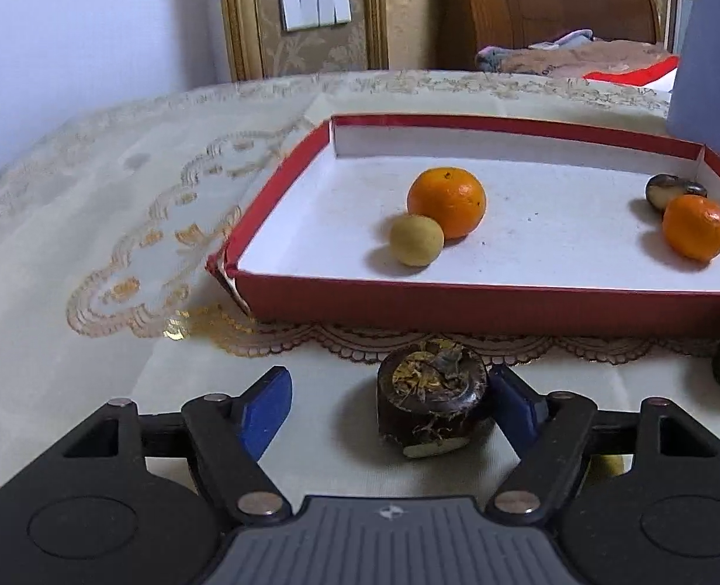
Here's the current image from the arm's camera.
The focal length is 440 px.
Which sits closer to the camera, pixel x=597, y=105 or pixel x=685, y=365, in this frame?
Pixel x=685, y=365.
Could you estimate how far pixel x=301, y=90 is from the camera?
It's 52.4cm away.
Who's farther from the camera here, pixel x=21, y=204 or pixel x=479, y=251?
The more distant is pixel x=21, y=204.
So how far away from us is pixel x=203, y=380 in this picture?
About 17.4cm.
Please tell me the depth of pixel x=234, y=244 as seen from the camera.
Close to 19.8cm.
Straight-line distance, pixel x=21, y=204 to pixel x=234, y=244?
I get 34.0cm.
